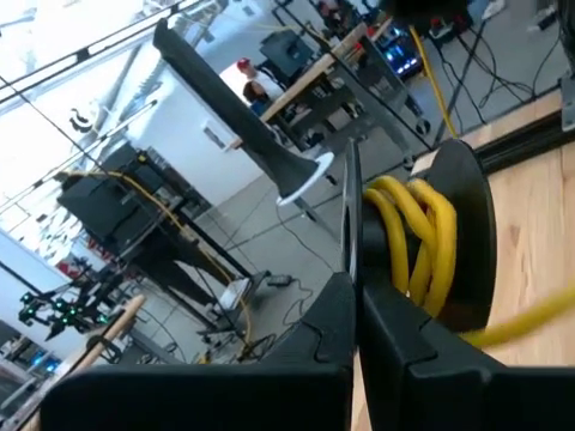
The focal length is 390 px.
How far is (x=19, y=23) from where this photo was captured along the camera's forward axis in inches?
134.32

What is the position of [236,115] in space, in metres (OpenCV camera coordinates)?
(-0.238, -0.477, 1.884)

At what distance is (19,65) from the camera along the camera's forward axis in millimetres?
3440

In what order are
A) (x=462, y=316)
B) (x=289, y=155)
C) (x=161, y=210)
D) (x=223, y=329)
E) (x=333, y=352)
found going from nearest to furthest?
(x=333, y=352) → (x=462, y=316) → (x=289, y=155) → (x=161, y=210) → (x=223, y=329)

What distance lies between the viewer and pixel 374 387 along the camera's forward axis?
0.261 feet

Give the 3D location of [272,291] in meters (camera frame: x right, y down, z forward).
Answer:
(-0.107, 0.579, 2.972)

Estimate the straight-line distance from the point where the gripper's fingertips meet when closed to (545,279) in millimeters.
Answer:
380

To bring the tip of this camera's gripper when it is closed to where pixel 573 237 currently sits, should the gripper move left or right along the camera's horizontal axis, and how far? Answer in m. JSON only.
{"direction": "right", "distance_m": 0.294}

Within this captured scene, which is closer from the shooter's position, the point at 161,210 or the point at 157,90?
the point at 161,210

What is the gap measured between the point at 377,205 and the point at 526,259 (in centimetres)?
39.3

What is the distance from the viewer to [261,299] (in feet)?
9.841

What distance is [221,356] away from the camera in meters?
2.800

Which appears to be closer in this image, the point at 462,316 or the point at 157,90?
the point at 462,316

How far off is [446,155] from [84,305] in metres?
2.625

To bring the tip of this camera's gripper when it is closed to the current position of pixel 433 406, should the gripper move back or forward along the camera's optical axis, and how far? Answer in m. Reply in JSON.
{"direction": "back", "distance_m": 0.059}

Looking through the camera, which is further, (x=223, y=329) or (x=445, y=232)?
(x=223, y=329)

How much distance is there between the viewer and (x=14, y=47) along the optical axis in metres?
3.419

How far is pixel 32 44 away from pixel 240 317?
290.8 cm

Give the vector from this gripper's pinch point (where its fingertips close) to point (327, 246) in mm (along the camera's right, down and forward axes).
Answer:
(280, 205, 2736)

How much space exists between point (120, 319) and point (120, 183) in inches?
33.63

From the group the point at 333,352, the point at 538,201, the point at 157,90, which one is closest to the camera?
the point at 333,352

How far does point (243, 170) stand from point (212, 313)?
249.0 cm

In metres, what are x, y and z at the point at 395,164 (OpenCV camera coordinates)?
(0.849, -0.397, 2.970)

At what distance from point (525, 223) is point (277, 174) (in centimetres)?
158.6

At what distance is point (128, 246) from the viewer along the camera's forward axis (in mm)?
2476

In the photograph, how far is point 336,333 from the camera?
6.6cm

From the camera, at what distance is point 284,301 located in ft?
8.861
